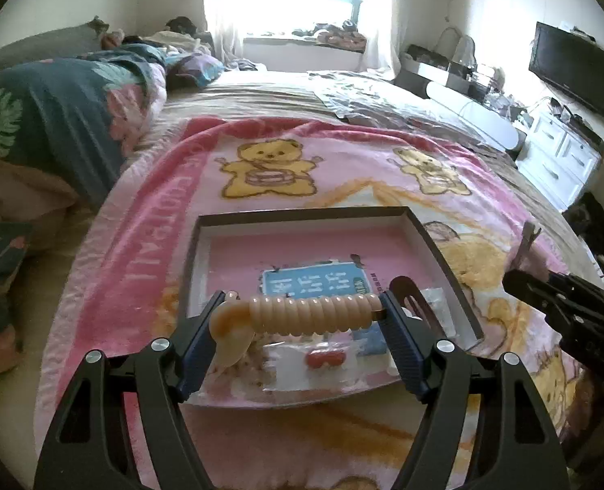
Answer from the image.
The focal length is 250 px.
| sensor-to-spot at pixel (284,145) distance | 51.7 cm |
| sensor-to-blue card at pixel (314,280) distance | 29.0 cm |
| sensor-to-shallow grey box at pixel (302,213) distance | 33.1 cm |
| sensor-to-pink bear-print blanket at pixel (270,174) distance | 43.7 cm |
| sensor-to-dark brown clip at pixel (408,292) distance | 26.1 cm |
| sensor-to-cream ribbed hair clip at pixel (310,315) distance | 10.3 cm |
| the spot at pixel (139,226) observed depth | 32.0 cm |
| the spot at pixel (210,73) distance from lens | 98.2 cm |
